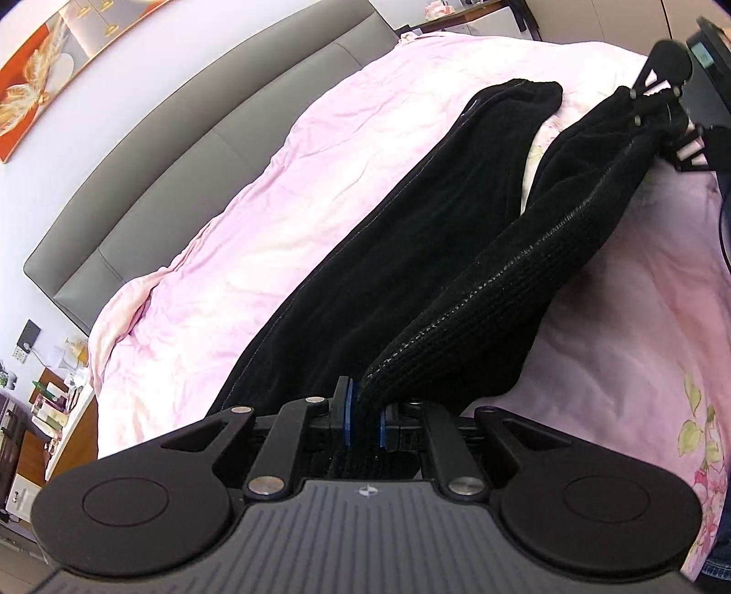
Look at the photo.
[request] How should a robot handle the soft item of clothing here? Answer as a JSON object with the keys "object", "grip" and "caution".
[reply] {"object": "black garment", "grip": "pinch an edge or a fold of the fabric gently but firmly", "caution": "move slowly and avoid stretching the knit or catching the bedding"}
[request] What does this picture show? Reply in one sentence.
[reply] A gripper at the bottom of the view holds part of a dark knitted garment spread over a pink floral bed with a grey headboard, while another dark robotic gripper reaches in at the upper right.
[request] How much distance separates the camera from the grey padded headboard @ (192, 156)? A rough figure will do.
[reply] It's 1037 millimeters away.
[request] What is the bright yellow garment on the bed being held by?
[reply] The garment is black, not bright yellow, and it is held by the gripper at the bottom of the view.
